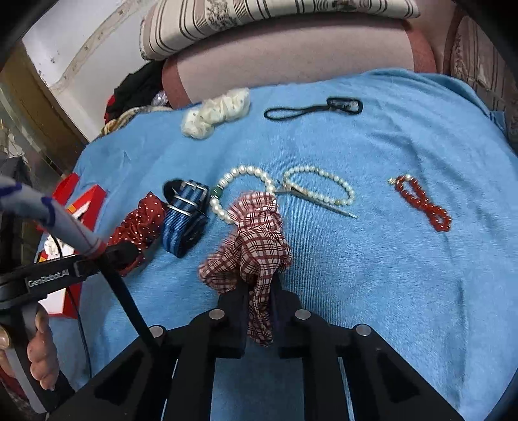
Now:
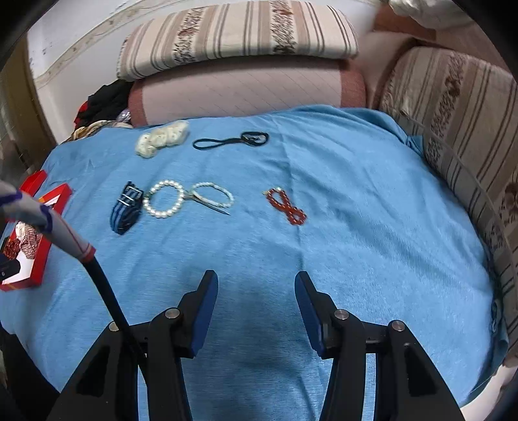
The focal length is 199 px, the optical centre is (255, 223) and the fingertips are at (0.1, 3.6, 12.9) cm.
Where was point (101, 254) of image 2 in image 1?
[153, 284]
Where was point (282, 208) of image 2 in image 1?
[422, 206]
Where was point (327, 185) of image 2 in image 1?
[462, 173]
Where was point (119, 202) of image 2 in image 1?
[173, 211]
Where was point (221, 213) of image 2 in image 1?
[341, 216]
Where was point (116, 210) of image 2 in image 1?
[168, 224]
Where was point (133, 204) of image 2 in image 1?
[197, 211]
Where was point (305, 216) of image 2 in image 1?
[450, 219]
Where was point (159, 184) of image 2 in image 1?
[231, 173]
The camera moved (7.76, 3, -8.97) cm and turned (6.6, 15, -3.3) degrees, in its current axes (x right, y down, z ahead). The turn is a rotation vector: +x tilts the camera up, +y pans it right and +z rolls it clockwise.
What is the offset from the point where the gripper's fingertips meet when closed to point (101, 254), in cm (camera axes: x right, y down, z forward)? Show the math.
Same point in image 1: (153, 284)
Lens distortion: large, but it has little effect on this depth
With the camera's turn undone = (153, 284) rotated by (-6.6, -15, 3.3) degrees = (62, 317)
Shift in y = 317 - 254 = 63 px
Pixels from centre = 317 - 223 = 94 px
Depth = (focal length * move down - pixels from centre * move ahead) / shift = (199 * 3 - 94 * (-8.97)) / 63 = (597 - (-843.18)) / 63 = 1440.18 / 63 = 22.9 cm
Right of the camera ~ -23.0 cm
Down from the camera ~ 4.6 cm
From the fingertips = (right, down, depth) - fingertips = (-23.0, 4.6, 22.9) - (0.1, 3.6, 12.9) = (-23.1, 1.0, 10.0) cm
Between the fingers? no
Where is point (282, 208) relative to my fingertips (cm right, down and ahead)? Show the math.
Same point in image 1: (422, 206)
Lens distortion: too large to triangulate
Estimated depth ~ 26.1 cm
Right of the camera = (x - centre x) * depth / focal length = (282 - 255) * 26.1 / 199 = 3.5 cm
Down from the camera = (y - centre y) * depth / focal length = (208 - 223) * 26.1 / 199 = -2.0 cm
From the fingertips = (right, down, depth) - fingertips = (3.5, -2.0, 26.1) - (0.1, 3.6, 12.9) = (3.4, -5.6, 13.2) cm
Between the fingers? no
